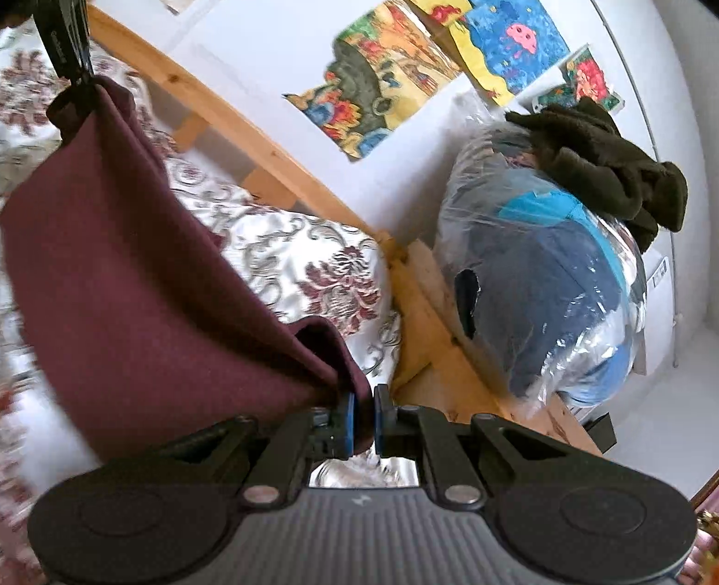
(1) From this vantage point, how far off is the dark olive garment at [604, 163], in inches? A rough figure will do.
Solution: About 19 inches
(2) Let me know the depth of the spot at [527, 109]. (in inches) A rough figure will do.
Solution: About 30 inches
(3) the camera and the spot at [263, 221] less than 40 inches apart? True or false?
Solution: True
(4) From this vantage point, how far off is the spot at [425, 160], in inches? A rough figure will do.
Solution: About 31 inches
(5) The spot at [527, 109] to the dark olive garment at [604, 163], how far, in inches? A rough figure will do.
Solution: About 15 inches
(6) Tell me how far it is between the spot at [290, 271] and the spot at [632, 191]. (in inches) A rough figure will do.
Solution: About 26 inches
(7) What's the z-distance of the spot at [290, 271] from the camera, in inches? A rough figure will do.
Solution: About 21 inches
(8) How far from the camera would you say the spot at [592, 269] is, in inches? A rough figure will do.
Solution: About 15 inches
